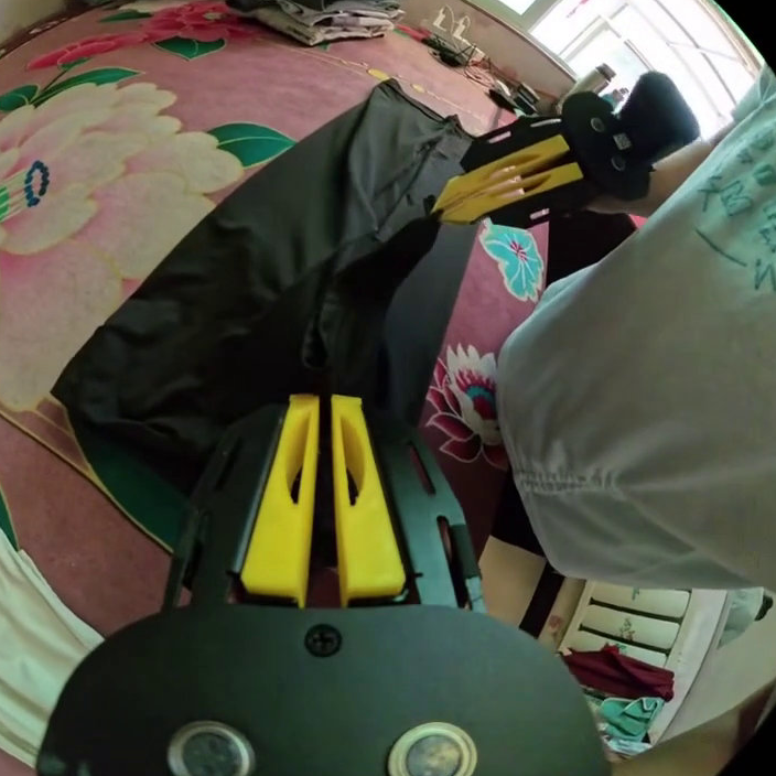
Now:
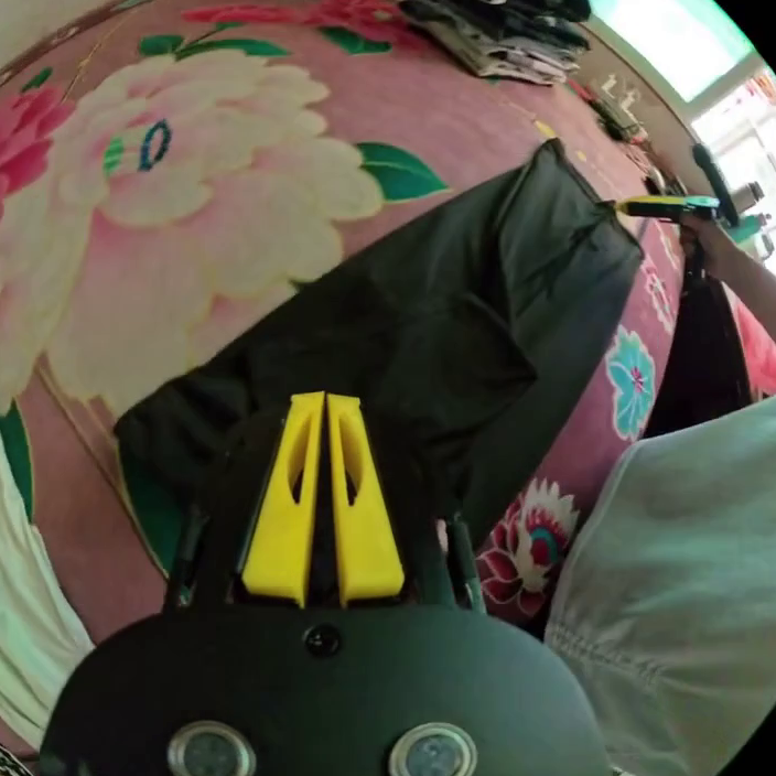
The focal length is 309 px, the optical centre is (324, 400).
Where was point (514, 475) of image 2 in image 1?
[428, 347]
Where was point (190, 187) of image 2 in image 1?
[77, 205]
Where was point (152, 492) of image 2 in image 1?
[115, 461]
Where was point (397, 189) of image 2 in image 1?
[252, 155]
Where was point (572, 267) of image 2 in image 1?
[424, 174]
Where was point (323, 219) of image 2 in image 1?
[196, 195]
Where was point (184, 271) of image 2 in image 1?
[91, 270]
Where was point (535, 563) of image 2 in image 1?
[483, 419]
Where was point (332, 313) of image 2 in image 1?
[222, 260]
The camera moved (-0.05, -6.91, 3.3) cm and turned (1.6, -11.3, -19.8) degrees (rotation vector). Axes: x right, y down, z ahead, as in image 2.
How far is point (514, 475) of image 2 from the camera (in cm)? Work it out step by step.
In image 1: (428, 347)
Lens distortion: too large to triangulate
Depth ≈ 24.3 cm
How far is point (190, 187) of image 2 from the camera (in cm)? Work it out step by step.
In image 1: (77, 205)
Lens distortion: too large to triangulate
Depth ≈ 25.7 cm
